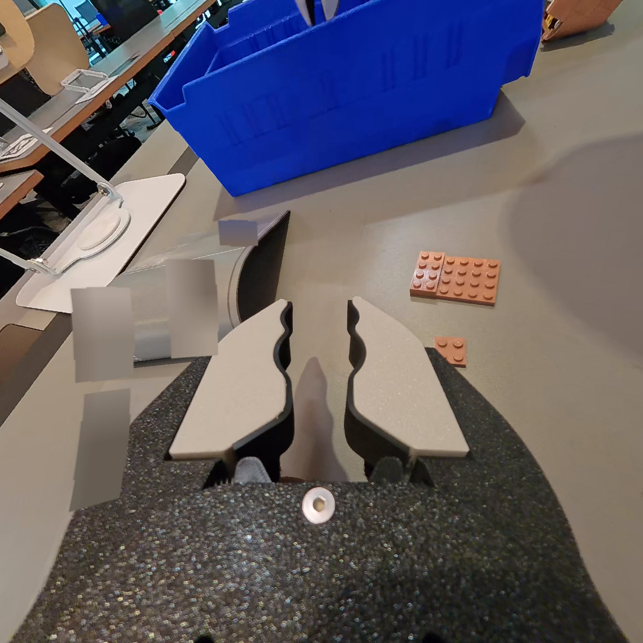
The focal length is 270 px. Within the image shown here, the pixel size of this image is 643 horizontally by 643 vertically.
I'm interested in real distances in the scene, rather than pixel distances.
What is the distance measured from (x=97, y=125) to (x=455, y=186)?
195.5 cm

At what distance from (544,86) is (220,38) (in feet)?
1.184

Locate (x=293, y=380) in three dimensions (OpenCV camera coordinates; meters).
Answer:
(-0.018, 0.038, 0.174)

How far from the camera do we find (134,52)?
5.392ft

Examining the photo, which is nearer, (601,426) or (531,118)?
(601,426)

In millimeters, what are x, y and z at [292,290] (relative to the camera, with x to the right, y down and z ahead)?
(-23, -24, 212)

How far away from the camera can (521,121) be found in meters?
0.226

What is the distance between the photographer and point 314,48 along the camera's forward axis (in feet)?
0.624

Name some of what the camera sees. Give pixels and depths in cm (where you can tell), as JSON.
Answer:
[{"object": "brown plate assembly", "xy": [455, 278], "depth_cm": 17.0}, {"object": "open instruction booklet", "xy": [250, 271]}, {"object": "small square brown plate", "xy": [451, 350], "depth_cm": 15.0}]

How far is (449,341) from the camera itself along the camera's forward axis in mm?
152

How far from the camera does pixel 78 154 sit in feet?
4.347

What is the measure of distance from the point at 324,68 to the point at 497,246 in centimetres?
18.2

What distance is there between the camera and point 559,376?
13.2 centimetres

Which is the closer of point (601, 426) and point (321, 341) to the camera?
point (601, 426)

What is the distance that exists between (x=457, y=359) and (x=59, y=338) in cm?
36.1

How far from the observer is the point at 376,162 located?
10.20 inches

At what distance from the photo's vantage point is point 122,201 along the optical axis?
1.252 feet
